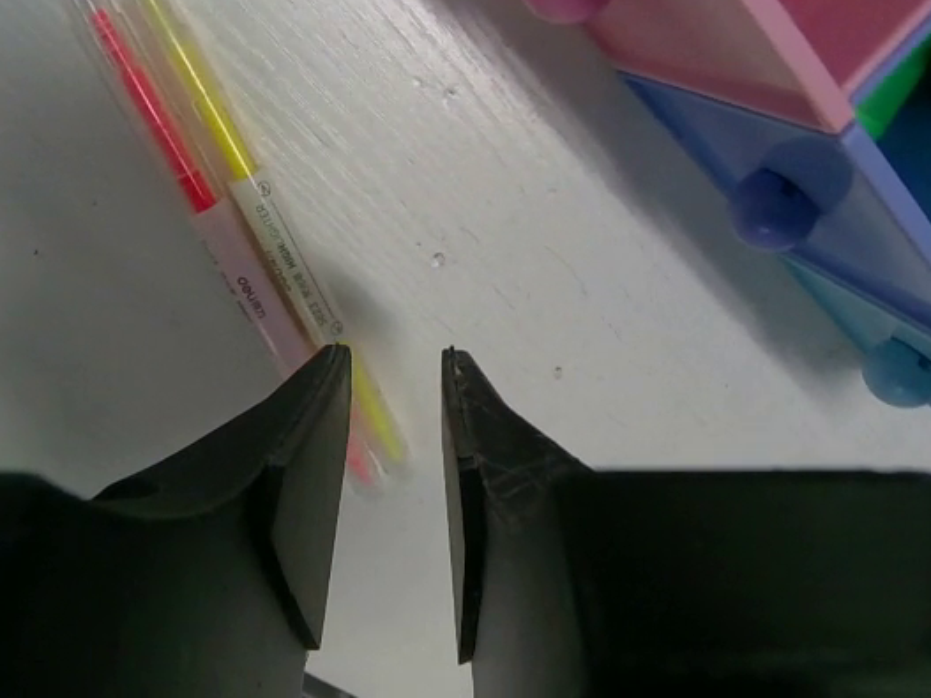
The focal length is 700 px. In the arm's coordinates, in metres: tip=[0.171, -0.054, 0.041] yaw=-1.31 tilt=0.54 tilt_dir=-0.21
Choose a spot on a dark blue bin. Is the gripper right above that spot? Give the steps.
Dark blue bin: pixel (855, 230)
Spot straight below the gripper: (362, 291)
Offset right in the image ≈ 0.089 m
Offset up in the image ≈ 0.030 m
Image right, in the arm's axes = (cos(yaw), sin(yaw)) = (cos(-1.31), sin(-1.31)) = (0.258, -0.966)
Image up, in the arm's axes = (-sin(yaw), cos(yaw)) = (0.966, 0.258)
Move = offset right · image right + offset up · image up = 0.089 · (0.258, -0.966) + 0.030 · (0.966, 0.258) = (0.052, -0.078) m
Target = tip + move = (0.171, -0.054) + (0.052, -0.078) = (0.223, -0.132) m
Length of the move = √(0.052² + (-0.078)²) = 0.094 m
Lined up (within 0.02 m)? 0.094 ≥ 0.02, so no
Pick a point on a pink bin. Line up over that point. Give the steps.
Pink bin: pixel (714, 9)
Spot straight below the gripper: (362, 291)
Offset right in the image ≈ 0.043 m
Offset up in the image ≈ 0.071 m
Image right, in the arm's axes = (cos(yaw), sin(yaw)) = (cos(-1.31), sin(-1.31)) = (0.258, -0.966)
Image up, in the arm's axes = (-sin(yaw), cos(yaw)) = (0.966, 0.258)
Move = offset right · image right + offset up · image up = 0.043 · (0.258, -0.966) + 0.071 · (0.966, 0.258) = (0.080, -0.023) m
Target = tip + move = (0.171, -0.054) + (0.080, -0.023) = (0.251, -0.077) m
Length of the move = √(0.080² + (-0.023)²) = 0.083 m
Lined up before moving (within 0.02 m)? 0.083 ≥ 0.02, so no
